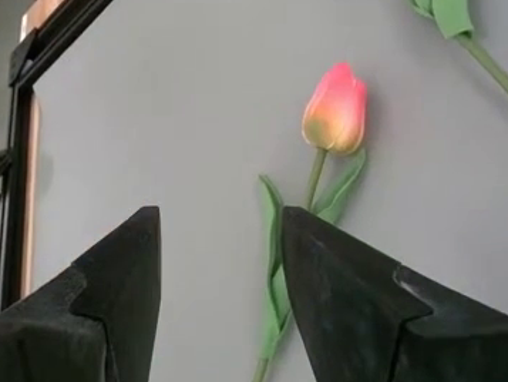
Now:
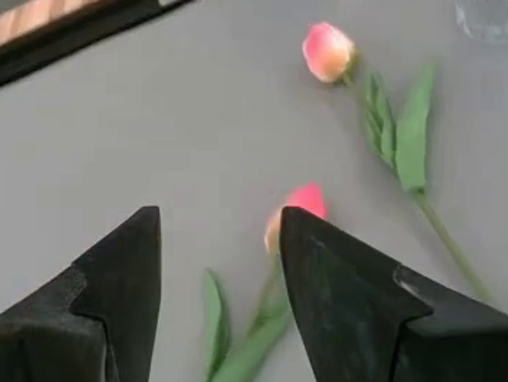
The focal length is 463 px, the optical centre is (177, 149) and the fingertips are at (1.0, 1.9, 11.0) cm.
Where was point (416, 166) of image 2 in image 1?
[457, 10]
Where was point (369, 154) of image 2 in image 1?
[406, 10]
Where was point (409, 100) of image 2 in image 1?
out of view
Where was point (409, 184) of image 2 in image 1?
[451, 31]
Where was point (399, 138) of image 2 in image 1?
out of view
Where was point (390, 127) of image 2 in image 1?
out of view
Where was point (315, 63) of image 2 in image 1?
out of view
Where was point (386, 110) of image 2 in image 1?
out of view
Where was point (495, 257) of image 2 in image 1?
out of view
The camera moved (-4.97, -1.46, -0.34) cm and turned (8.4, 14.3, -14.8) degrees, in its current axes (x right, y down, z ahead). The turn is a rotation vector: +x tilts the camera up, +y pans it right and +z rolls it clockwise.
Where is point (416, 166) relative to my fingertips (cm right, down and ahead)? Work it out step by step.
Same point in image 1: (457, 10)
Lens distortion: small
Without the rotation = (457, 10) rotated by (-8.4, -14.3, 14.8) degrees = (328, 144)
Parallax in x = 328 - 416 = -88 px
Pixels from centre = 328 - 177 = 151 px
Depth = (focal length × move right - pixels from centre × move ahead) / parallax = (463 × (-4.97) - 151 × (-0.34)) / (-88) = (-2301.11 - (-51.34)) / (-88) = -2249.77 / (-88) = 25.6 cm
Right of the camera = (x - centre x) × depth / focal length = (416 - 177) × 25.6 / 463 = 13.2 cm
Down from the camera = (y - centre y) × depth / focal length = (166 - 149) × 25.6 / 463 = 0.9 cm
Offset = (right, down, depth) - fingertips = (13.2, 0.9, 25.6) - (1.0, 1.9, 11.0) = (12.2, -1.0, 14.6) cm
If I closed now, would that point be between the fingertips? no
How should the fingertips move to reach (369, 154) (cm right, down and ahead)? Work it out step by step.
Same point in image 1: (406, 10)
Lens distortion: small
Without the rotation = (406, 10) rotated by (-8.4, -14.3, 14.8) degrees = (289, 131)
Parallax in x = 289 - 369 = -80 px
Pixels from centre = 289 - 177 = 112 px
Depth = (focal length × move right - pixels from centre × move ahead) / parallax = (463 × (-4.97) - 112 × (-0.34)) / (-80) = (-2301.11 - (-38.08)) / (-80) = -2263.03 / (-80) = 28.3 cm
Right of the camera = (x - centre x) × depth / focal length = (369 - 177) × 28.3 / 463 = 11.7 cm
Down from the camera = (y - centre y) × depth / focal length = (154 - 149) × 28.3 / 463 = 0.3 cm
Offset = (right, down, depth) - fingertips = (11.7, 0.3, 28.3) - (1.0, 1.9, 11.0) = (10.7, -1.6, 17.3) cm
If I closed now, would that point be between the fingertips? no
